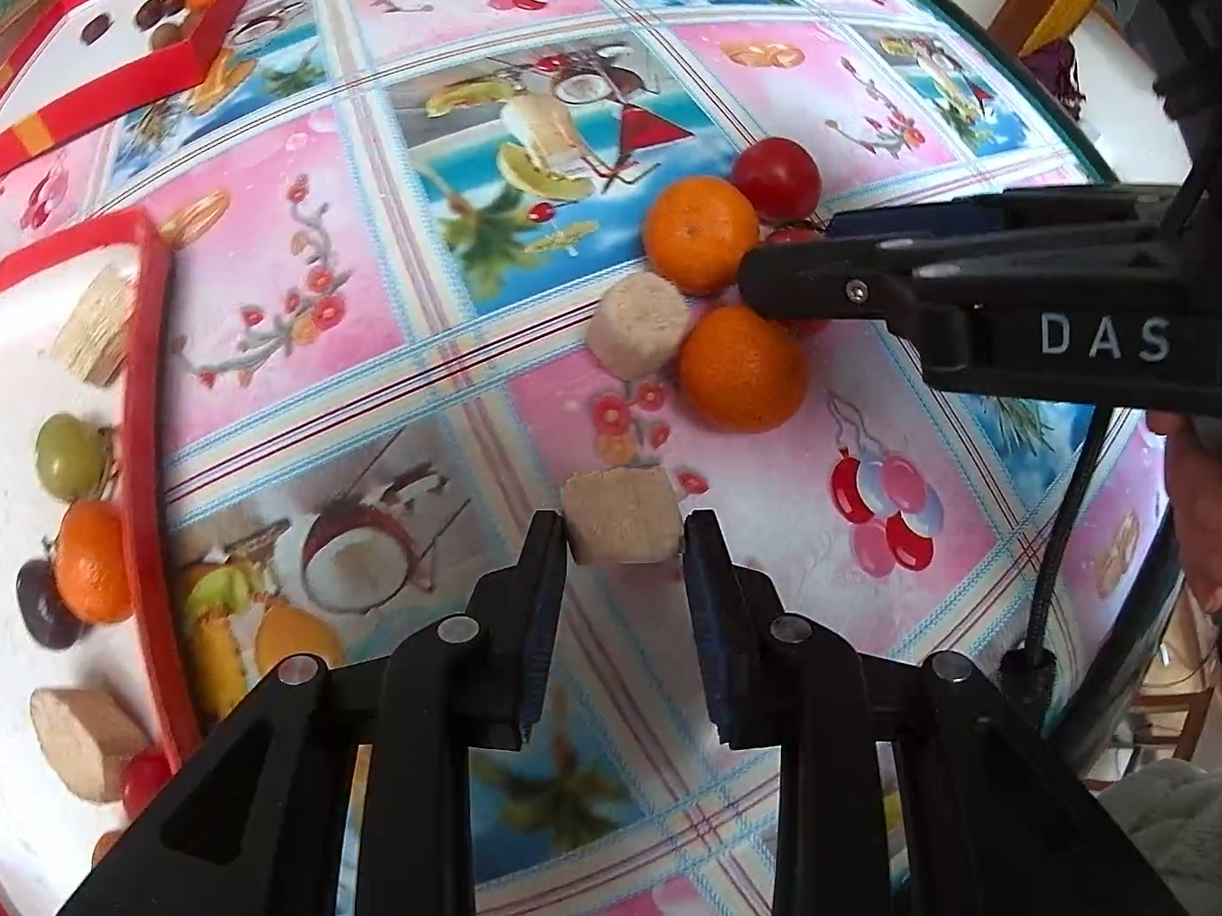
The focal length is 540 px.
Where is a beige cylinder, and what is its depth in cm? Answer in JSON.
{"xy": [641, 335], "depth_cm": 13.4}
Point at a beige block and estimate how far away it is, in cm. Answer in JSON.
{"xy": [619, 505], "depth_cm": 11.2}
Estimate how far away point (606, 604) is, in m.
0.13
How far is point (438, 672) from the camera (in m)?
0.06
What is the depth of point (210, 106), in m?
0.18
